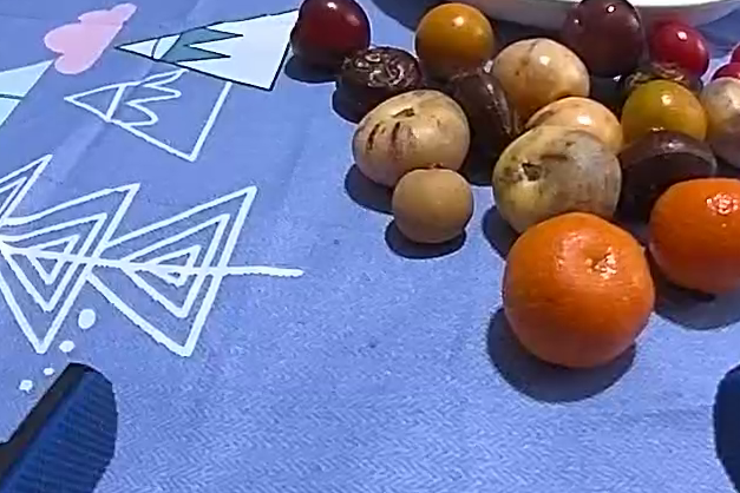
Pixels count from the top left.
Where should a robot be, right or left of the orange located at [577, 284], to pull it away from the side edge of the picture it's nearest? left
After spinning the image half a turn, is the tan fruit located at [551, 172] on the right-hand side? no
